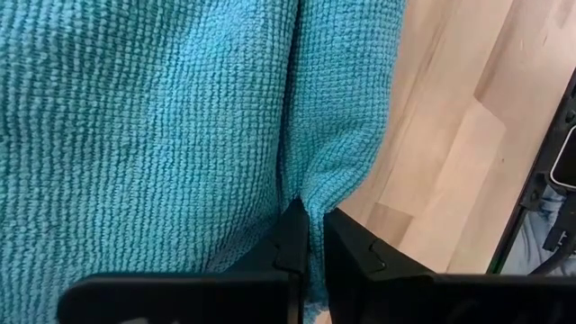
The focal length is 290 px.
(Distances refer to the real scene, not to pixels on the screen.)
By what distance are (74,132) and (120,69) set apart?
0.84 inches

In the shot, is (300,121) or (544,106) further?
(544,106)

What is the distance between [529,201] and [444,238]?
9.2 cm

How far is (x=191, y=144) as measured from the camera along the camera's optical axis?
8.8cm

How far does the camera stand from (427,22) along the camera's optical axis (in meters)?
0.13

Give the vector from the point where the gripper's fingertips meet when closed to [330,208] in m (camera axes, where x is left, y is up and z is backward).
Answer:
(-0.003, 0.005, 0.014)

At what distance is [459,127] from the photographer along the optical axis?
0.15m

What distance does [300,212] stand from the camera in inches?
3.67

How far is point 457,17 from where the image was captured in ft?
0.44

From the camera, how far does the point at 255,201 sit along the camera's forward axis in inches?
3.87

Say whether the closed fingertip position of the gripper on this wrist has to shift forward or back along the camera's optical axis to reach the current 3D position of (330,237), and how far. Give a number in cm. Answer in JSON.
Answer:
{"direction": "back", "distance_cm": 2.8}

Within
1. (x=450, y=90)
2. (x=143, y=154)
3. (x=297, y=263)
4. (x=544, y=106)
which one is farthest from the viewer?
(x=544, y=106)

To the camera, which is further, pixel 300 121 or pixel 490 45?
pixel 490 45

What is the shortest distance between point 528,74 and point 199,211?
0.20 meters

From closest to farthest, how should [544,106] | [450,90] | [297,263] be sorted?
[297,263] < [450,90] < [544,106]

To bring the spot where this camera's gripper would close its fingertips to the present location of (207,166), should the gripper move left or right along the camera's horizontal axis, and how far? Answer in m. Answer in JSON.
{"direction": "left", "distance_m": 0.036}

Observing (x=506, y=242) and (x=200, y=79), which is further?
(x=506, y=242)

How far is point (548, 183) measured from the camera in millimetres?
193

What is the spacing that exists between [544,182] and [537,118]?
45 millimetres

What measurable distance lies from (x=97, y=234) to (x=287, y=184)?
62 mm

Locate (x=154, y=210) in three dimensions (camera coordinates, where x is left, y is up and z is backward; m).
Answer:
(0.042, -0.014, -0.089)

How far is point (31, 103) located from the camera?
7.2 centimetres

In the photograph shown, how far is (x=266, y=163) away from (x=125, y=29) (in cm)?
5.5

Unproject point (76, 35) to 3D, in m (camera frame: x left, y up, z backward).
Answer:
(0.054, 0.033, -0.073)

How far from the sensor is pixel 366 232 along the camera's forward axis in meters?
0.08

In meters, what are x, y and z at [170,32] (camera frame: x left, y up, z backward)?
(0.035, 0.039, -0.085)

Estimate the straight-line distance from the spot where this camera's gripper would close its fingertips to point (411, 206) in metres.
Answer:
0.06
